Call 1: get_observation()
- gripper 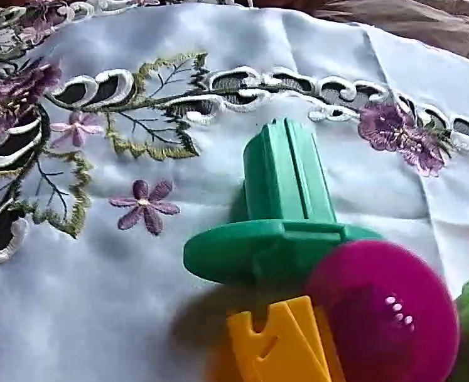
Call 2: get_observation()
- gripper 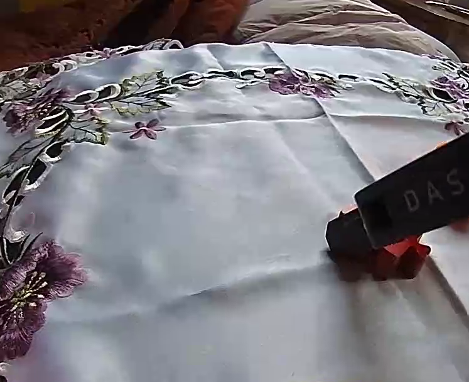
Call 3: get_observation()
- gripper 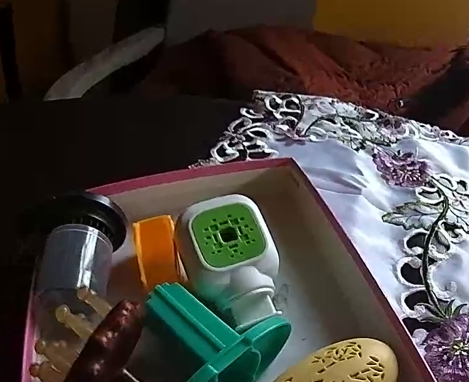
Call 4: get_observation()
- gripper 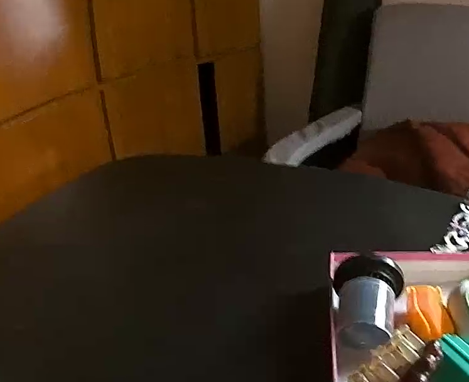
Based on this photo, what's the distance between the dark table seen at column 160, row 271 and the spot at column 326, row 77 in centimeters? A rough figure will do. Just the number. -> 95
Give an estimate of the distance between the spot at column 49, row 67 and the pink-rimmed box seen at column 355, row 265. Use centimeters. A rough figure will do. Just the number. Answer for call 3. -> 132
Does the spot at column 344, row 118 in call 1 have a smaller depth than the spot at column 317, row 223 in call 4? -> yes
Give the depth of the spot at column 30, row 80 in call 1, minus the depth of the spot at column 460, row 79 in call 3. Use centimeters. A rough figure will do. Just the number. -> -41
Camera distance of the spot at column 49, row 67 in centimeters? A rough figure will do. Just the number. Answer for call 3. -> 119
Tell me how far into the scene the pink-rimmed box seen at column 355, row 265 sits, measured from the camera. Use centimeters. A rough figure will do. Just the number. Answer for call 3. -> 21
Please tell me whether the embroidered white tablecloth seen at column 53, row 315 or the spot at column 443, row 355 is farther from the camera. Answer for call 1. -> embroidered white tablecloth seen at column 53, row 315
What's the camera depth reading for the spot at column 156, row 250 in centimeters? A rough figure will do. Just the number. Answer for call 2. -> 17
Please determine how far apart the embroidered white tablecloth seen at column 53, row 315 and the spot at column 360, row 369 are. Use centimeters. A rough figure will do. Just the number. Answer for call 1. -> 11
